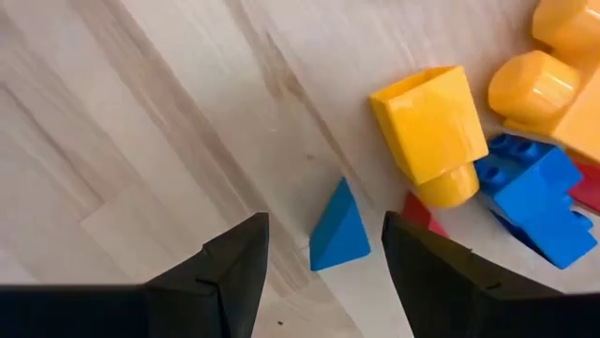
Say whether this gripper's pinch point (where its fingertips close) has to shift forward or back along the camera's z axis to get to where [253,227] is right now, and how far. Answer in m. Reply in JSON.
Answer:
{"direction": "back", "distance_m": 0.020}

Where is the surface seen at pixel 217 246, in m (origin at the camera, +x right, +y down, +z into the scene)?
(-0.021, 0.019, 0.076)

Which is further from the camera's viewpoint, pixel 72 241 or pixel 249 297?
pixel 72 241

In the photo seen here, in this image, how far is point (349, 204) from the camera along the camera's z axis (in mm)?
140

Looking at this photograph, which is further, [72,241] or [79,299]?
[72,241]

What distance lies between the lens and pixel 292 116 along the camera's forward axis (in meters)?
0.152

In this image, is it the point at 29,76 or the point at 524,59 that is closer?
the point at 524,59

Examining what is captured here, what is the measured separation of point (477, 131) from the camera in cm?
12.4

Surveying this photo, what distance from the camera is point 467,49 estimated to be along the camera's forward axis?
0.143 m

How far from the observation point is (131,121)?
0.148m

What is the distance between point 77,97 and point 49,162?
3.9 cm

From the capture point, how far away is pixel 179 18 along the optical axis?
13.6 centimetres

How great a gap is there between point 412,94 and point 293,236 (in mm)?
94

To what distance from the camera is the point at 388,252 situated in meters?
0.101

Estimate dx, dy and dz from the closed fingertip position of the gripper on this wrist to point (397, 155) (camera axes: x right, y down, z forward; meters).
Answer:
(0.034, -0.025, 0.031)

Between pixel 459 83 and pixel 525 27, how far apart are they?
0.183ft

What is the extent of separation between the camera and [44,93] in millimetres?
145

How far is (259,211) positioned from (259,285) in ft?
0.246

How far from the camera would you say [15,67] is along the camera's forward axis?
0.142m

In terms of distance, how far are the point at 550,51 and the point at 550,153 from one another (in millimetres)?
51

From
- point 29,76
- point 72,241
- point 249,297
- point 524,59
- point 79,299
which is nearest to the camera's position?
point 79,299

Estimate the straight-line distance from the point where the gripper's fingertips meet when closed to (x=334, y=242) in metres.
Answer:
0.033

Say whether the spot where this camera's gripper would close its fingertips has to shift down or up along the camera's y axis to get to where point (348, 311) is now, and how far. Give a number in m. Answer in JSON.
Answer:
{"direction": "down", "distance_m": 0.067}

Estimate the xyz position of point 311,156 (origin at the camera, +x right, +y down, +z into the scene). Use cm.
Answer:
(0.6, -0.7, 15.7)

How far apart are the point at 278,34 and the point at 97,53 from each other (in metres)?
0.085

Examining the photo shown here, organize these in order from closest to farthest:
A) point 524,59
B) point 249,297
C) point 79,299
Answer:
point 79,299 < point 249,297 < point 524,59

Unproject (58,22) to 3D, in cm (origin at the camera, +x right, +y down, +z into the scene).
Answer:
(-11.0, -6.7, 13.6)
